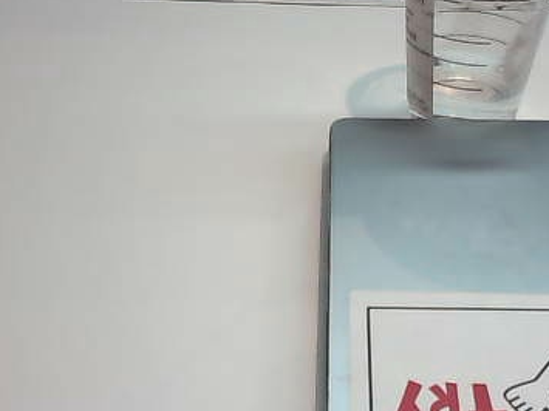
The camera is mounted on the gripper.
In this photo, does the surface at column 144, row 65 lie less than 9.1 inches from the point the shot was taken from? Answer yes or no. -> No
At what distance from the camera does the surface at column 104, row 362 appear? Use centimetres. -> Looks like 26.8 centimetres.
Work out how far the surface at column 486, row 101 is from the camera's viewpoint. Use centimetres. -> Somewhere near 36.2 centimetres.
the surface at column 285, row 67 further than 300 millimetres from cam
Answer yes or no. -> Yes
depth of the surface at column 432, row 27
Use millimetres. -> 342 millimetres, roughly.
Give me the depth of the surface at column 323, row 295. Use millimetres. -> Around 281 millimetres.
